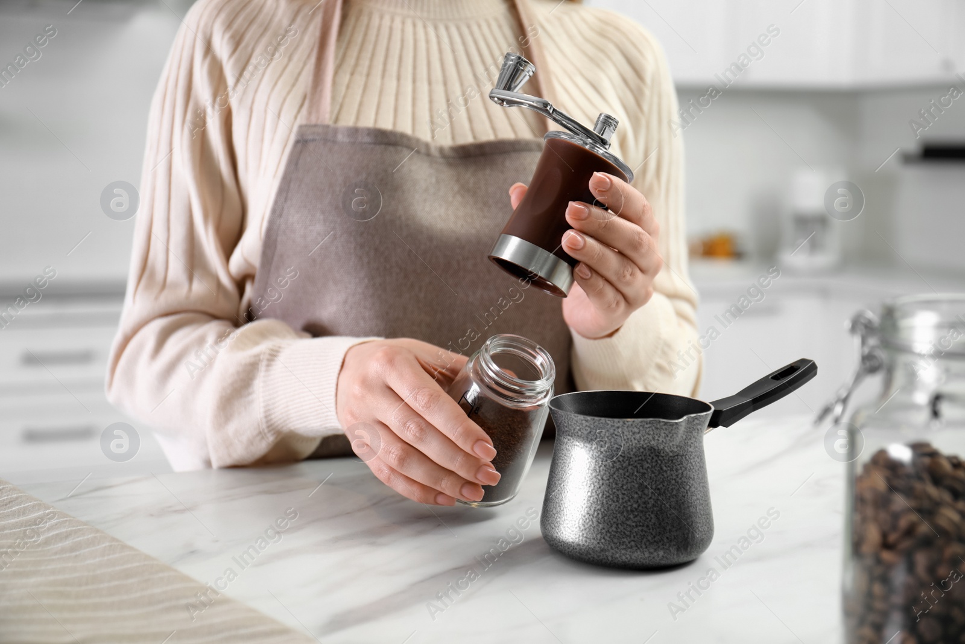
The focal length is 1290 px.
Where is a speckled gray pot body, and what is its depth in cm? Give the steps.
Pixel: (629, 481)
Endpoints: (627, 566), (631, 392)
Span in pixels = √((631 − 627)² + (566 − 392)²) = 174 px
True span ≈ 10.2 cm
Depth = focal length × true span ÷ span in pixels = 1290 × 10.2 ÷ 174 = 75.6 cm
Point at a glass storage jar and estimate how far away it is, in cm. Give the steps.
Pixel: (506, 405)
Endpoints: (505, 501), (506, 333)
Span in pixels = √((506 − 505)² + (501 − 333)²) = 168 px
True span ≈ 10.9 cm
Depth = focal length × true span ÷ span in pixels = 1290 × 10.9 ÷ 168 = 83.7 cm
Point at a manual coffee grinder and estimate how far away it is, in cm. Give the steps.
Pixel: (551, 184)
Endpoints: (534, 67), (545, 291)
Span in pixels = √((545 − 534)² + (291 − 67)²) = 224 px
True span ≈ 14.4 cm
Depth = focal length × true span ÷ span in pixels = 1290 × 14.4 ÷ 224 = 82.9 cm
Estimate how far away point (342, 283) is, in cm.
107.3
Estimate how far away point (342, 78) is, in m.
1.138
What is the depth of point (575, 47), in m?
1.205
